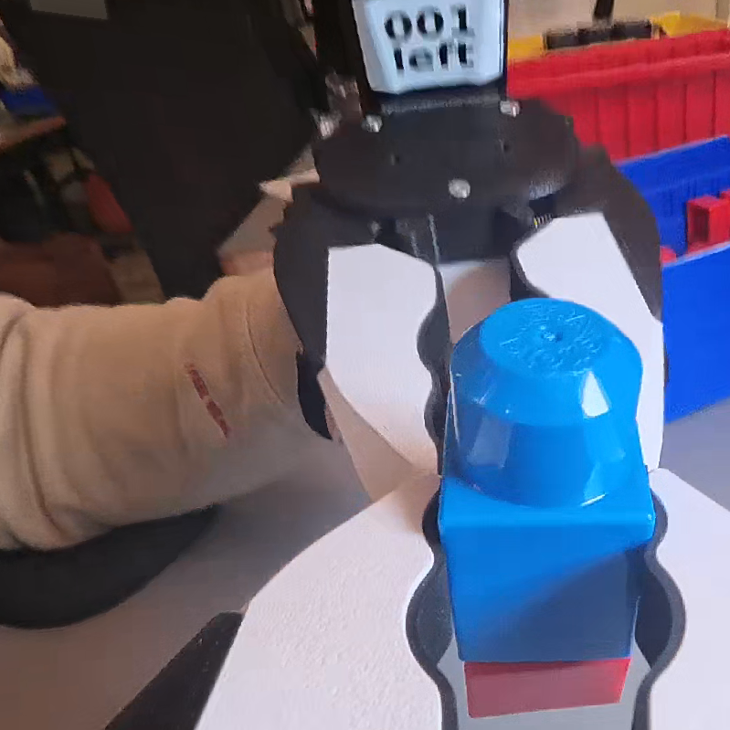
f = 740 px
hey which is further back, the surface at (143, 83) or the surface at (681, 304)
the surface at (143, 83)
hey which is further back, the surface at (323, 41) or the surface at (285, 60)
the surface at (323, 41)
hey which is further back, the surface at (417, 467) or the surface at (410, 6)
the surface at (410, 6)
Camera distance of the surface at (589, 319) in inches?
3.9in
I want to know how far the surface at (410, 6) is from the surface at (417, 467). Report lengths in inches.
4.9in
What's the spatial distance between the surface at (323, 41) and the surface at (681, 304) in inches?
104.8in
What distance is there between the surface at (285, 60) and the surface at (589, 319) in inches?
63.3in
